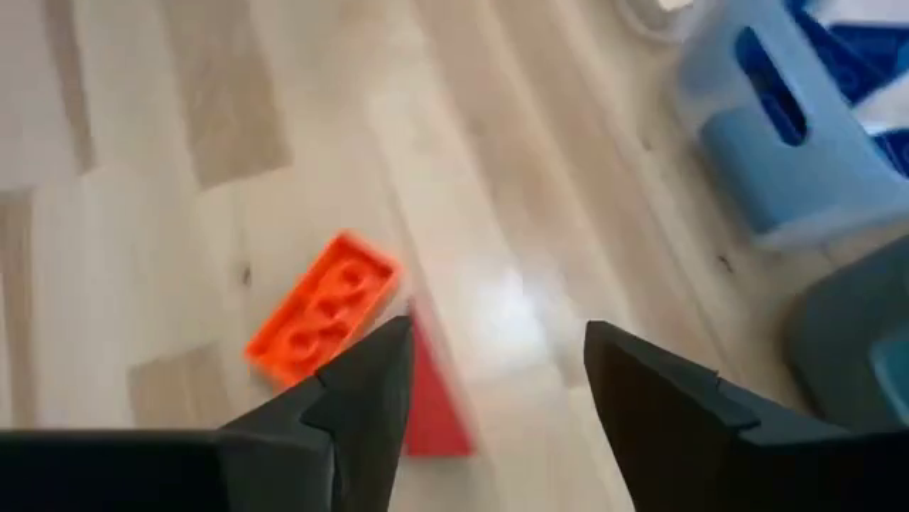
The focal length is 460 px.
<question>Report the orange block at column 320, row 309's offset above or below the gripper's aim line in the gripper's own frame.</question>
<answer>3.2 centimetres down</answer>
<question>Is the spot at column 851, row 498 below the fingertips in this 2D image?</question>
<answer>yes</answer>
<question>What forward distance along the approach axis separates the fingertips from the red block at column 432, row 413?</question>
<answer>4.4 centimetres</answer>
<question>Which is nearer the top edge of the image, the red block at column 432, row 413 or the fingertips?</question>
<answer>the fingertips</answer>
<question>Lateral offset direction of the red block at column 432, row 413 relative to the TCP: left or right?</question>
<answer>left</answer>
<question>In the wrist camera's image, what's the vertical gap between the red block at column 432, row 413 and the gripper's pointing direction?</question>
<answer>5.8 centimetres down</answer>
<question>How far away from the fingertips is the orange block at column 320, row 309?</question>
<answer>10.7 centimetres</answer>
